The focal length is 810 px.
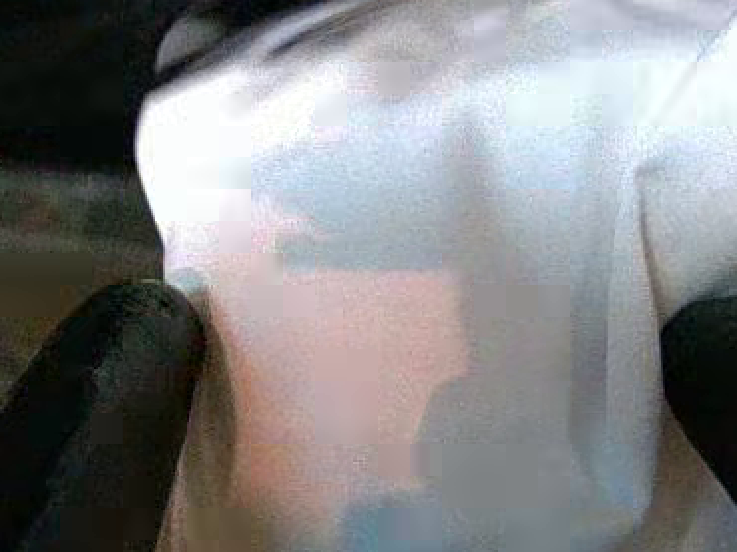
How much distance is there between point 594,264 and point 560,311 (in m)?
0.012

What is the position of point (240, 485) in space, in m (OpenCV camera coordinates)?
(-0.015, 0.025, 0.096)

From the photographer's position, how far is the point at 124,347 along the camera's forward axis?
8.0cm

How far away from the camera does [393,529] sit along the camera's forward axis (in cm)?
9.4

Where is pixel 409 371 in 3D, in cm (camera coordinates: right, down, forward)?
(0.5, 1.1, 9.6)

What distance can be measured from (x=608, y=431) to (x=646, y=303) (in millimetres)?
16

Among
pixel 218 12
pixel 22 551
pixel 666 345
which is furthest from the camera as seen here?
pixel 218 12

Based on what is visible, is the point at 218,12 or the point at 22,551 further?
the point at 218,12

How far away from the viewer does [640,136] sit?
91mm

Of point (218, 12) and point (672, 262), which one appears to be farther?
point (218, 12)

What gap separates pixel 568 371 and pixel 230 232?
0.045 m

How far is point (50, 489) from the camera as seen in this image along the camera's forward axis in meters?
0.062

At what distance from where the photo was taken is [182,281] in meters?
0.111

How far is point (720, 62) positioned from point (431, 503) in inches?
2.35

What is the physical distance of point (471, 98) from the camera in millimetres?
93

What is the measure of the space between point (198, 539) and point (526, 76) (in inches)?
2.81

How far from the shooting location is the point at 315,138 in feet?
0.318

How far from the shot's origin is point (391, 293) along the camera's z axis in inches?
4.02

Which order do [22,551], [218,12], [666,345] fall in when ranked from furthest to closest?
[218,12] > [666,345] > [22,551]

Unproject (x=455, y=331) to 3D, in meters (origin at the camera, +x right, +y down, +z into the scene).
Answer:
(0.011, 0.007, 0.098)

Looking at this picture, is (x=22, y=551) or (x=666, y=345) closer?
(x=22, y=551)

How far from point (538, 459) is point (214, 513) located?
0.131 ft

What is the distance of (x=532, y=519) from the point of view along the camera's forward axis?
0.093 meters
